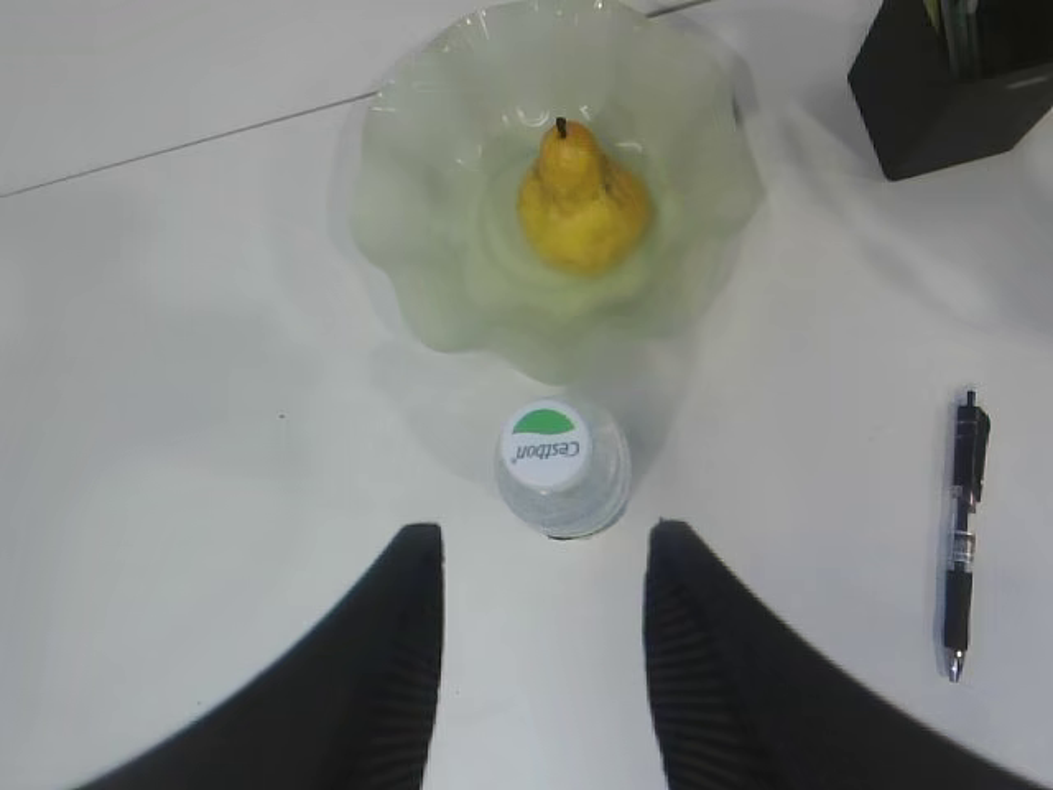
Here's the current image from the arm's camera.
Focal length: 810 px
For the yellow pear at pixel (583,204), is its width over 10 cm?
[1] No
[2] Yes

1

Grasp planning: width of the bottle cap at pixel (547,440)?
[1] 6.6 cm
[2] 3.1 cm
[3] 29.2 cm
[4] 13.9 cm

2

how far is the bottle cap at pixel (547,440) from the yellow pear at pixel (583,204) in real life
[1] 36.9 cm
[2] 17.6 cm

2

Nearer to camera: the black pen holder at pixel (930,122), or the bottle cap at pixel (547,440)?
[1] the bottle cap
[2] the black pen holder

1

